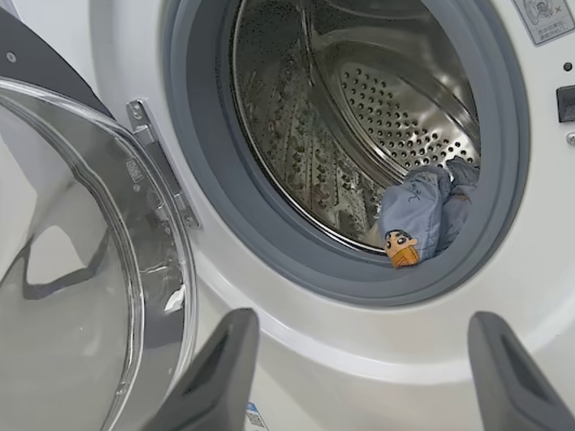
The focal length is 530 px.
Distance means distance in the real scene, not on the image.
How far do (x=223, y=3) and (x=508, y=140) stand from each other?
26.6 cm

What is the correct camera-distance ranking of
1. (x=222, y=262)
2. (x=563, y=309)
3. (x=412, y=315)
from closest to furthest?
1. (x=563, y=309)
2. (x=412, y=315)
3. (x=222, y=262)

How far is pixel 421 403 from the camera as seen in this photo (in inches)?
18.91

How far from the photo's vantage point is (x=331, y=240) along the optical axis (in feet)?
1.84

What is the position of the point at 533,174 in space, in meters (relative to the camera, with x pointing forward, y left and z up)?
(0.338, -0.163, 0.027)

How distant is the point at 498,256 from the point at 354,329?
179mm

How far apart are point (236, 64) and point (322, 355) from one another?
11.86 inches

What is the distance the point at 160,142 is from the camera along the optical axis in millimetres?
532

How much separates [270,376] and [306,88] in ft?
1.28

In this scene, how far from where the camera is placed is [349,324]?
516 mm

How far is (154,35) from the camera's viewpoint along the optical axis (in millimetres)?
473

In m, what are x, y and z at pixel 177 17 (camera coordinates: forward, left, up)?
(0.448, 0.088, 0.159)

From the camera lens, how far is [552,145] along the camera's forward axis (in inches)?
12.67

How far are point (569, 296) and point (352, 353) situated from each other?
0.23 metres

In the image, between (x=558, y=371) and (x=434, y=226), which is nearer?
(x=558, y=371)

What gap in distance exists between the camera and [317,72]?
75.4cm

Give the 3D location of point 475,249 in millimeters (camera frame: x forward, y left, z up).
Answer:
(391, -143, -26)

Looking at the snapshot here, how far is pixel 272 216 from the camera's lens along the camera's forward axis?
548 millimetres

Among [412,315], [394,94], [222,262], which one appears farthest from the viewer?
[394,94]

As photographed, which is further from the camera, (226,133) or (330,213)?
(330,213)

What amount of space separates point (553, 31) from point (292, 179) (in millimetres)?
446

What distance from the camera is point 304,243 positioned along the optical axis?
0.54 meters
